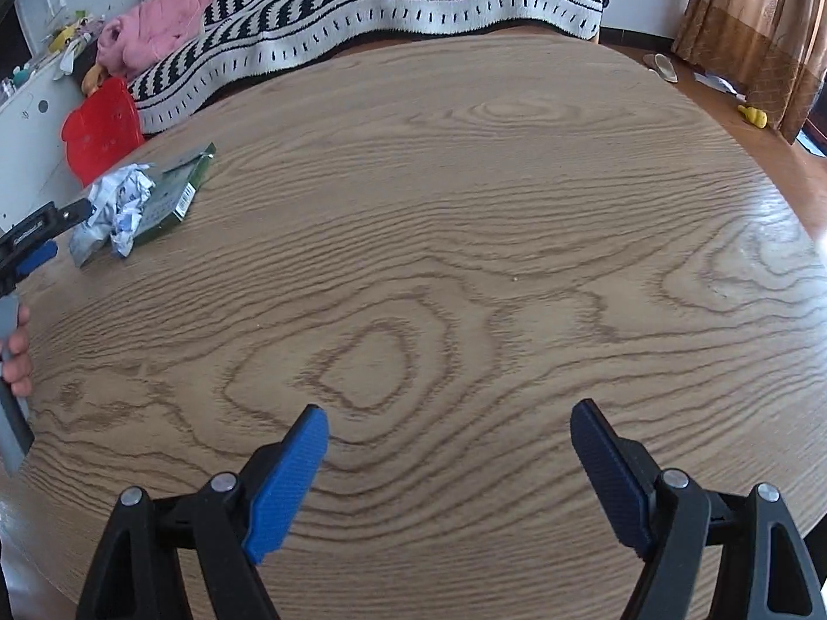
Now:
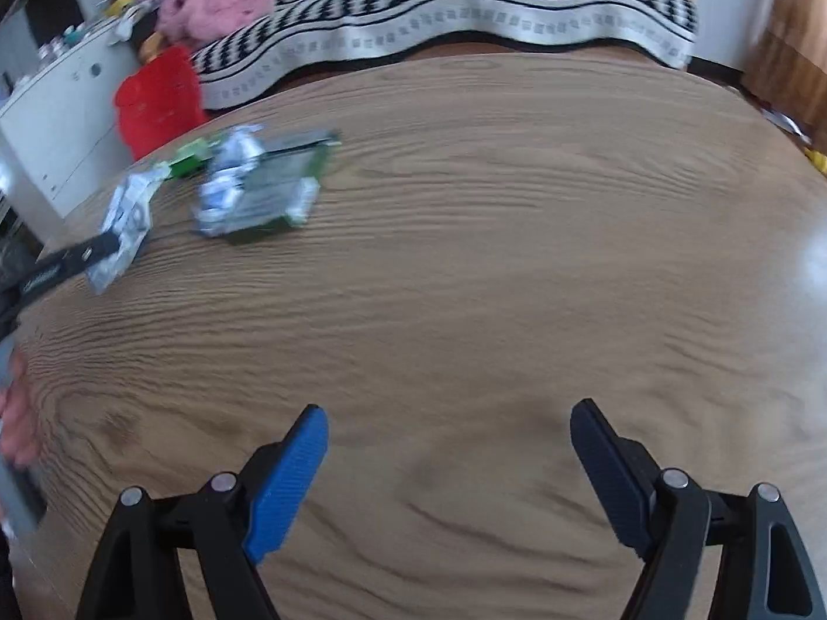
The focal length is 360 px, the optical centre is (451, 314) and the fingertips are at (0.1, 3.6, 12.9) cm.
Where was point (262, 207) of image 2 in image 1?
[159, 212]
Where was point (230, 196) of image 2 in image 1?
[133, 220]
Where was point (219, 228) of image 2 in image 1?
[128, 246]
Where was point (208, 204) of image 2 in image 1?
[120, 228]
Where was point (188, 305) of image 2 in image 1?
[110, 294]
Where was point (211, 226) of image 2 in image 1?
[122, 247]
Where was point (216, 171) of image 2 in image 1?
[123, 205]
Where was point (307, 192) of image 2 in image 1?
[190, 195]
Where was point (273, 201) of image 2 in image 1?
[166, 206]
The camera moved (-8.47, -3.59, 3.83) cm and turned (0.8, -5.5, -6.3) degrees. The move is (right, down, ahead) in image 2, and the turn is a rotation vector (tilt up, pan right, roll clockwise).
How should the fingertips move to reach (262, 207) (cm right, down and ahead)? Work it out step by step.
In image 1: (159, 212)
Lens distortion: too large to triangulate
Depth by eye ≈ 18.4 cm
Right of the camera ≈ -11.1 cm
Down from the camera ≈ -6.3 cm
From the fingertips = (right, down, depth) − fingertips = (-11.1, -6.3, 18.4) − (0.1, 3.6, 12.9) = (-11.2, -9.9, 5.5) cm
Is that point where the fingertips would close? no
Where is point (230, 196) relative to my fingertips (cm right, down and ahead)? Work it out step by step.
In image 1: (133, 220)
Lens distortion: too large to triangulate
Depth by eye ≈ 19.0 cm
Right of the camera ≈ -14.2 cm
Down from the camera ≈ -7.6 cm
From the fingertips = (right, down, depth) − fingertips = (-14.2, -7.6, 19.0) − (0.1, 3.6, 12.9) = (-14.3, -11.2, 6.1) cm
Is that point where the fingertips would close? no
